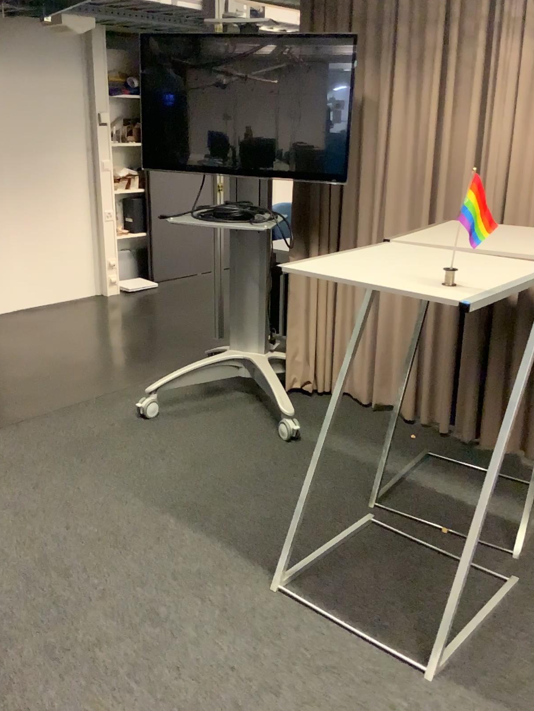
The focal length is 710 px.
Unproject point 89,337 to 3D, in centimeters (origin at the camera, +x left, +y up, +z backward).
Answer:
(123, 13, -494)

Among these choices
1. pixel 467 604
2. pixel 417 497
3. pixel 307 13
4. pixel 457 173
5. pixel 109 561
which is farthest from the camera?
pixel 307 13

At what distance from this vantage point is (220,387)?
4.05 metres

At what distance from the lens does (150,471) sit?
314 centimetres

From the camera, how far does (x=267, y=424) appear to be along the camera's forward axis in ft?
12.0

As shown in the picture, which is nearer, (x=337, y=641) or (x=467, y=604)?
(x=337, y=641)

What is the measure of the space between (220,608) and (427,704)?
2.25 ft

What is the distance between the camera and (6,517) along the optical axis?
2.75m

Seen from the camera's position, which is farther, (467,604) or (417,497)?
(417,497)

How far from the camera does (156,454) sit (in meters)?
3.29

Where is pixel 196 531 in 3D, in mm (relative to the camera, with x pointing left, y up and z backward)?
(264, -660, -2697)

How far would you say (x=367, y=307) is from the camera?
12.0 ft

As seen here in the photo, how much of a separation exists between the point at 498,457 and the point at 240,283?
2095 mm

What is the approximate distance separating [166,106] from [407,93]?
3.88ft

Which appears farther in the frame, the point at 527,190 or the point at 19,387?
the point at 19,387

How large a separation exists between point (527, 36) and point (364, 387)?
1851 mm

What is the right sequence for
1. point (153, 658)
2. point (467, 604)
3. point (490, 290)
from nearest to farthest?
1. point (490, 290)
2. point (153, 658)
3. point (467, 604)

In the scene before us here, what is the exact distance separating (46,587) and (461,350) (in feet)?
6.72

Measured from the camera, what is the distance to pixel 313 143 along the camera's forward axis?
10.9 feet

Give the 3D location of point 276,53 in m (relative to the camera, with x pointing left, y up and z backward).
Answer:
(-0.05, 1.41, -3.26)

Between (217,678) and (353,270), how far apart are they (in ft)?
3.94

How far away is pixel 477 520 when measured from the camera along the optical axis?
203cm

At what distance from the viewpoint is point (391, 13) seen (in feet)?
10.5
